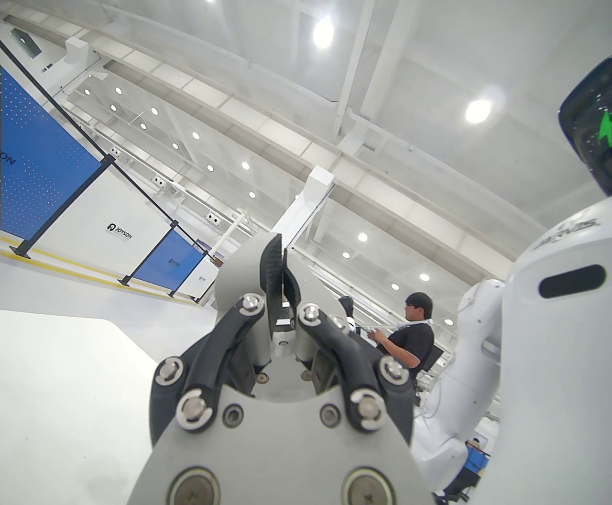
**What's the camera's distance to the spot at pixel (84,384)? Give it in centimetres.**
37.6 cm or so.

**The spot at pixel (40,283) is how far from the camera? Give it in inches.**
Its depth is about 64.5 in.

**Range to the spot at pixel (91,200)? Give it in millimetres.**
It's about 2136 mm away.

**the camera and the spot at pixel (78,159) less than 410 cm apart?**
Yep

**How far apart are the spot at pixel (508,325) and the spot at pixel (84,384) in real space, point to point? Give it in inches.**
Close to 25.9 in.

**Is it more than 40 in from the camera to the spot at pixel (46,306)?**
Yep

